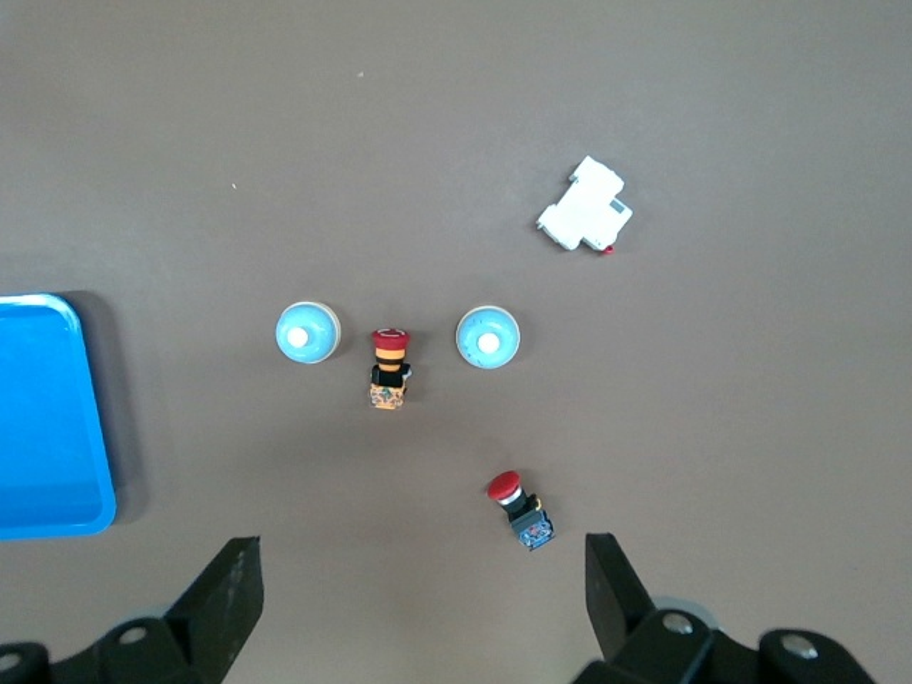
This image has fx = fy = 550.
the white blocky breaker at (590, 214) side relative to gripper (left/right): Right.
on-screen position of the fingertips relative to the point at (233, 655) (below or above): Above.
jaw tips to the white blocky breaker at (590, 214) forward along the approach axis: 36.1 cm.
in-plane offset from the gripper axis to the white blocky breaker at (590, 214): 13.5 cm to the right / 13.8 cm up.
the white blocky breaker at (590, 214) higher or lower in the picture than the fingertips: Higher.
